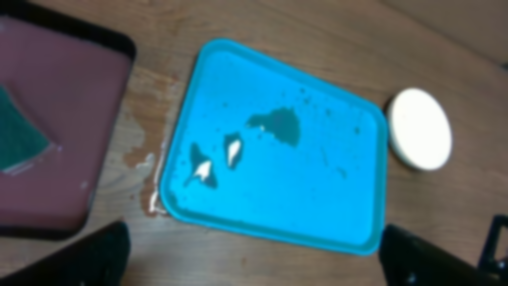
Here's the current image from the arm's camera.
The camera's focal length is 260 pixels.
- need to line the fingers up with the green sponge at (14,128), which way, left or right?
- left
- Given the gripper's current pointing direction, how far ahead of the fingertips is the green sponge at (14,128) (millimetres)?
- 195 mm
